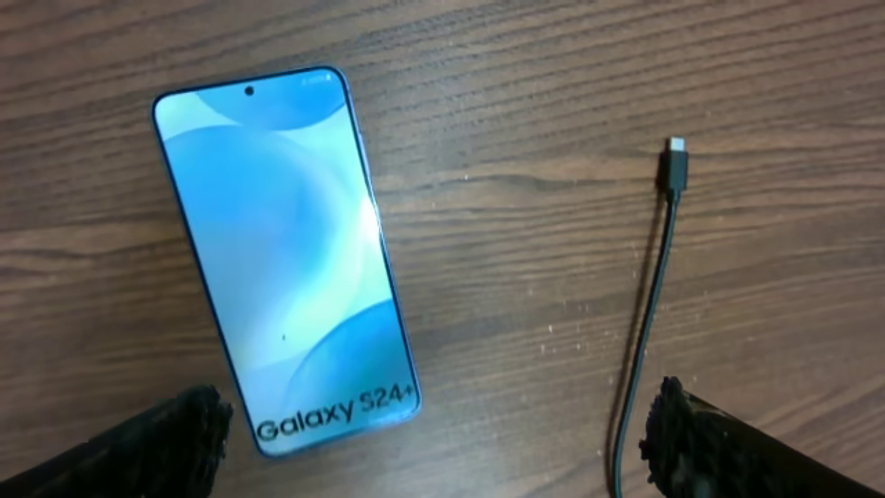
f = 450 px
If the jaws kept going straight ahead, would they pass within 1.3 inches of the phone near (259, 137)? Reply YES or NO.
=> NO
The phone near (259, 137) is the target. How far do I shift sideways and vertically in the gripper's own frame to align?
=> left 2.8 inches, up 1.4 inches
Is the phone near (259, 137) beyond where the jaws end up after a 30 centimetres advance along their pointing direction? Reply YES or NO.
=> NO
